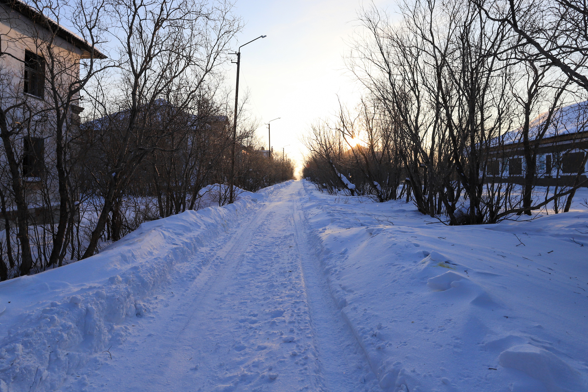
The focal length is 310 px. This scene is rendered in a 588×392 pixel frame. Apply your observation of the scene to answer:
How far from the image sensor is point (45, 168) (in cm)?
618

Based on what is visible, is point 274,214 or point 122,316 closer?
point 122,316

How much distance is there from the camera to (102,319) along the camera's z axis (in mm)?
3697

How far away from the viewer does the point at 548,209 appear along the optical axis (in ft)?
39.6

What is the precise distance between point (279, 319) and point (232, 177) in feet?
41.3

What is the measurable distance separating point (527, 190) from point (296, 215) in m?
8.41

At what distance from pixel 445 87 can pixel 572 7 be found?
5.61m

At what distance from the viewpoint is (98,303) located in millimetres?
3792

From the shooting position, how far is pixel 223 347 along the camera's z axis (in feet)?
11.4

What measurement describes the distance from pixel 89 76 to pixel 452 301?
277 inches

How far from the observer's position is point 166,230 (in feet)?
25.1

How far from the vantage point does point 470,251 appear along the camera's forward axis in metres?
5.81

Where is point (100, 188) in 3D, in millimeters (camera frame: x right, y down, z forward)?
(-4850, -199, 7591)

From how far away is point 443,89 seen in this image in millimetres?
10024

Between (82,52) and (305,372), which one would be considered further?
(82,52)

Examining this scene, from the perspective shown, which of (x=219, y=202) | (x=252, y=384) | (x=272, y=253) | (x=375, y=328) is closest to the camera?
(x=252, y=384)

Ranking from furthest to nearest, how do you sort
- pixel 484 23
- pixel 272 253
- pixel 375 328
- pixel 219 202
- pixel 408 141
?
pixel 219 202 → pixel 408 141 → pixel 484 23 → pixel 272 253 → pixel 375 328

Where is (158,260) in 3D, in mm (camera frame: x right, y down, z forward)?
(-2475, 1169, 5647)

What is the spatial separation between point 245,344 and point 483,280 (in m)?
3.12

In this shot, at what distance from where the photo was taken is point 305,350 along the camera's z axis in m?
3.40

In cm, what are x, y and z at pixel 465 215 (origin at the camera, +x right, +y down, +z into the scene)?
(543, 61, 1031)

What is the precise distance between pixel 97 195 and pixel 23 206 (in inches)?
81.6

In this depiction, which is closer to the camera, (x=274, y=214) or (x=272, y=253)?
(x=272, y=253)
